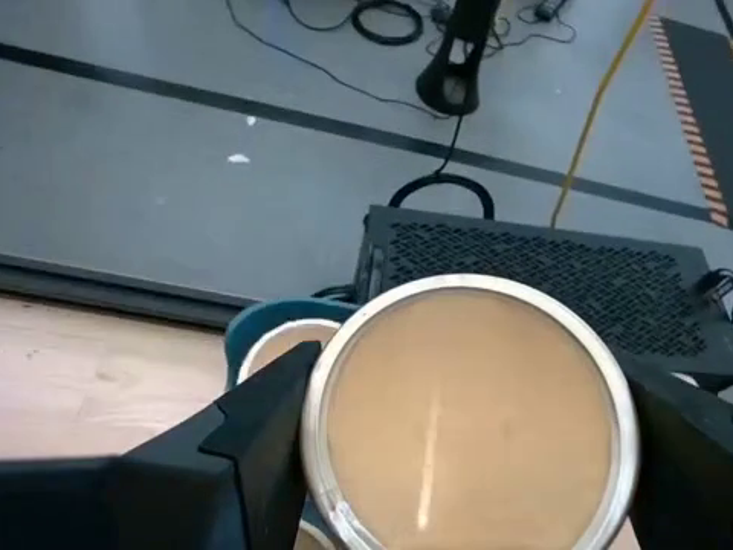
### i need the depth for the tan cylinder seen at (469, 413)
Use centimetres. Format: JSON
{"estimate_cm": 8.6}

### depth of the spot at (649, 181) relative to the spot at (648, 494), how much more
Use centimetres. Format: JSON
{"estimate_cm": 165.1}

### Work out how far the spot at (43, 265) is from the camera's viewpoint. Use centimetres. Format: JSON
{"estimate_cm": 31.3}

### what is distance of the spot at (234, 164) to the camera
Use centimetres. Format: JSON
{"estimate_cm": 149.9}

### Would you say the spot at (509, 127) sits under 400 cm away from the camera? Format: JSON
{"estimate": true}

### camera to the spot at (121, 86) distance pls
Use centimetres. Format: JSON
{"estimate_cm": 160.0}

### how far away is the spot at (393, 298) from the camera in this shot
Use centimetres. Format: JSON
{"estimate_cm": 9.3}

### From the tan cylinder seen at (469, 413), how far is the spot at (43, 265) (centimetres)? Format: JSON
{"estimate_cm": 31.1}

